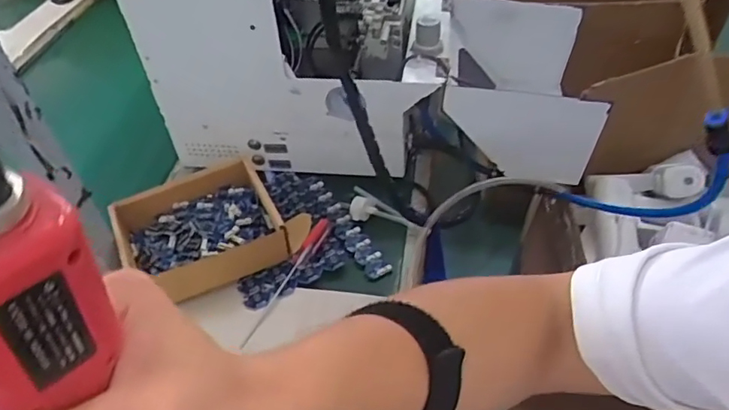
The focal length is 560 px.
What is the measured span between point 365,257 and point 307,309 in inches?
3.49

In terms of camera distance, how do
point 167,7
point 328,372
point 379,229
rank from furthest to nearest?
point 379,229, point 167,7, point 328,372

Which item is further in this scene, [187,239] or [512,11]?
[512,11]

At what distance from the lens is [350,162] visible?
0.702 metres

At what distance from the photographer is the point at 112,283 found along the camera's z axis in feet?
0.633

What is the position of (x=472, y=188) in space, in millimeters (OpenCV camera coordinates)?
(116, -18, 597)

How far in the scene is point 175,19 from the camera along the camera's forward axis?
0.582 meters

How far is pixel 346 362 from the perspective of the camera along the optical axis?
270 mm

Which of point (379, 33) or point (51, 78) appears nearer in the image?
point (379, 33)

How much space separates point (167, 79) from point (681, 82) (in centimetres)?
96.6

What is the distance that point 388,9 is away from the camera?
0.644 metres

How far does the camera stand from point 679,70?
1077mm

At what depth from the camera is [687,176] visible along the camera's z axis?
99.0cm

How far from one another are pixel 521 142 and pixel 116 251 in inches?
18.10

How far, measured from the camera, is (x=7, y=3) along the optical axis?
1193 millimetres

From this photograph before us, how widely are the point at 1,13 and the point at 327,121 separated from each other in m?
0.939

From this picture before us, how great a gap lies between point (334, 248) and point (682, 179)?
71.1 cm

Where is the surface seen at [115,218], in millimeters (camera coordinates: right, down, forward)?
(-273, 14, 610)

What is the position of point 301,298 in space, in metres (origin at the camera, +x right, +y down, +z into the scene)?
(-0.067, 0.099, 0.590)

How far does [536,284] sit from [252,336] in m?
0.329

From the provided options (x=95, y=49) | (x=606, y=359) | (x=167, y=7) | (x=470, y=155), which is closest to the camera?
(x=606, y=359)

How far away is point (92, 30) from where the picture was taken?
4.138 ft
